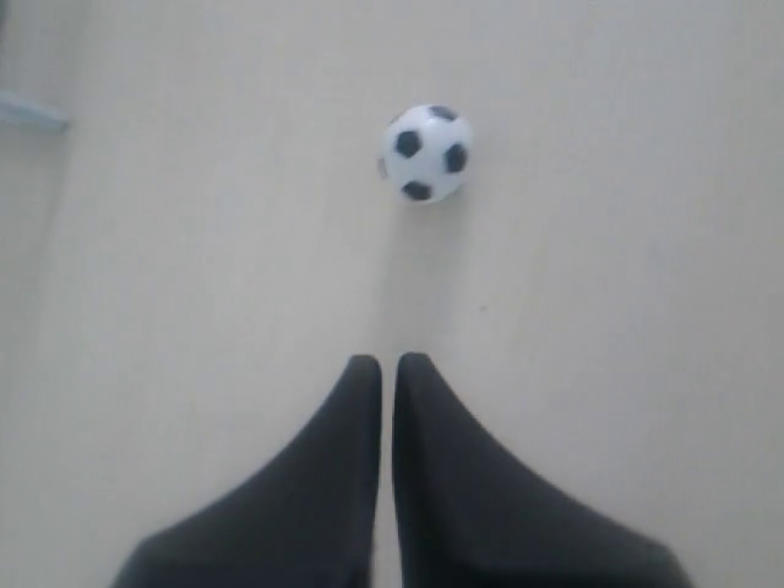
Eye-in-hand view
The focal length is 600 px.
[request] Does the soccer ball lie on the left-hand or right-hand side of the gripper?
[reply] right
[request] Vertical misalignment, gripper frame, to the soccer ball: how much and which way (m)?
[reply] 0.039 up
[request] If the gripper moves 0.2 m in the direction it points, is it still short of the soccer ball, or not? Return a boolean.
[reply] false
